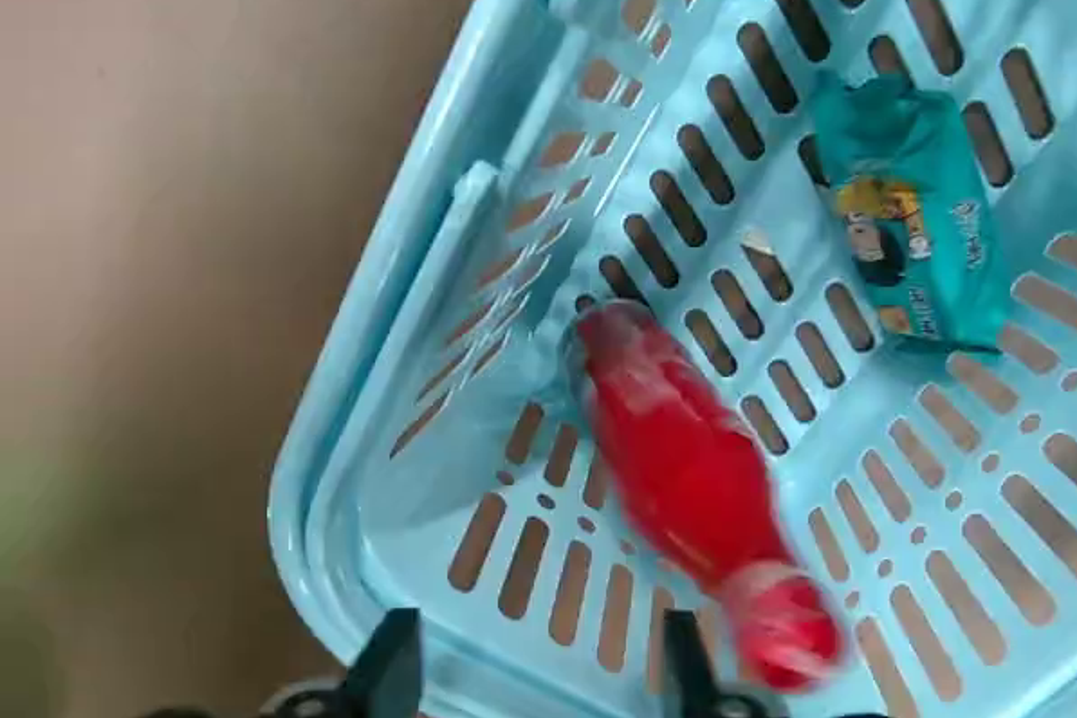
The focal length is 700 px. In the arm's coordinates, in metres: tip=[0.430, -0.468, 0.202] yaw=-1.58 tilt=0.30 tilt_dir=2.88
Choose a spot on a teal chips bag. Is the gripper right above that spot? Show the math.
Teal chips bag: at (895, 154)
Spot straight below the gripper: (591, 407)
Error right in the image ~ 0.109 m
Error up in the image ~ 0.093 m
Image right, in the arm's axes = (cos(yaw), sin(yaw)) = (cos(-1.58), sin(-1.58)) = (-0.009, -1.000)
Image up, in the arm's axes = (-sin(yaw), cos(yaw)) = (1.000, -0.009)
Move = error right * image right + error up * image up = 0.109 * (-0.009, -1.000) + 0.093 * (1.000, -0.009) = (0.092, -0.110) m
New position = tip + move = (0.430, -0.468) + (0.092, -0.110) = (0.522, -0.578) m
Distance to move = sqrt(0.092**2 + (-0.110)**2) = 0.143 m
Lined up (within 0.02 m)? 0.143 >= 0.02, so no
